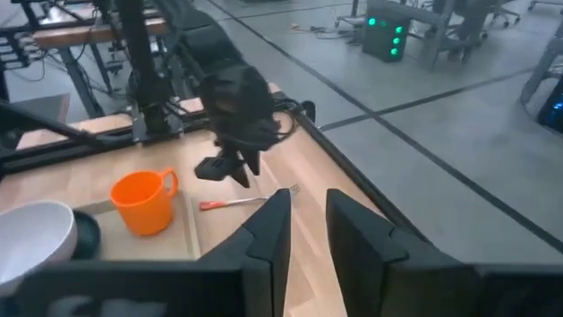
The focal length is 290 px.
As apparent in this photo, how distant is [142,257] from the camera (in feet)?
1.59

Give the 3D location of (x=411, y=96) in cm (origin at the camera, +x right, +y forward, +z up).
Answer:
(118.4, 264.1, 56.8)

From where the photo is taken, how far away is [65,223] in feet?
1.55

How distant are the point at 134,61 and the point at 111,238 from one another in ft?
1.20

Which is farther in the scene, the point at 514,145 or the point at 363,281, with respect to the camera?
the point at 514,145

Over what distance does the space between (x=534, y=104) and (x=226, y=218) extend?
10.087 feet

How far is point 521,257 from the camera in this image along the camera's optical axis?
1.41 meters

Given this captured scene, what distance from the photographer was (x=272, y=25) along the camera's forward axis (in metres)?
4.39

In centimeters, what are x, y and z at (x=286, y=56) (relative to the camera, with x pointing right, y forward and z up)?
(6.4, 345.2, 121.0)

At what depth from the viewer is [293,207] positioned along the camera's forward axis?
1.884 ft

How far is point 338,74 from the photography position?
9.943 ft

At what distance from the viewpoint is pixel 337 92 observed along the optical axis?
107.93 inches

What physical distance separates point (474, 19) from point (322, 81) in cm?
169.1

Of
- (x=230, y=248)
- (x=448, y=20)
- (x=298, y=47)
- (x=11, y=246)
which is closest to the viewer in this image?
(x=230, y=248)

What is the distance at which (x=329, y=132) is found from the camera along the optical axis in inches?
87.31

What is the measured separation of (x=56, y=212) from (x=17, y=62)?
172.8 centimetres

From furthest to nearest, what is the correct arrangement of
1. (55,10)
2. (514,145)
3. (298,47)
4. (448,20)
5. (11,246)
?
(298,47)
(448,20)
(514,145)
(55,10)
(11,246)

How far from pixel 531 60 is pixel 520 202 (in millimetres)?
2524

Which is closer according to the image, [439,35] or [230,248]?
[230,248]

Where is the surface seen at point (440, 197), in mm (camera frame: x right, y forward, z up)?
(936, 1704, -228)

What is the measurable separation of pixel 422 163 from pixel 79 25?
226.4cm

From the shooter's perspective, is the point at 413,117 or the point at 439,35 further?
the point at 439,35

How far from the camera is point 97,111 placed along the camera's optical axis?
2.03m
